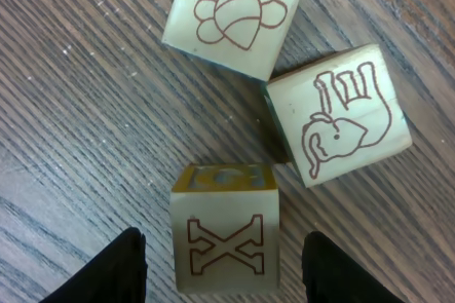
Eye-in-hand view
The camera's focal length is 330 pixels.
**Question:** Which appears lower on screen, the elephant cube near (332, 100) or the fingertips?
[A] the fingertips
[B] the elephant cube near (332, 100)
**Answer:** [A] the fingertips

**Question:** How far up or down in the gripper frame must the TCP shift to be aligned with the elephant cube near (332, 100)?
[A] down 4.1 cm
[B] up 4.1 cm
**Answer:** [B] up 4.1 cm

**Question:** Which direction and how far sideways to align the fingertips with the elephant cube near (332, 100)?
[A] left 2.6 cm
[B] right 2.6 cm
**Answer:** [B] right 2.6 cm

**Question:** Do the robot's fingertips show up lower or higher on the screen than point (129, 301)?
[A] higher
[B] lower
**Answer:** [A] higher

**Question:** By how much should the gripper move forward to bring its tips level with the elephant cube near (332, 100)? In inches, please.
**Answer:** 0.3 in

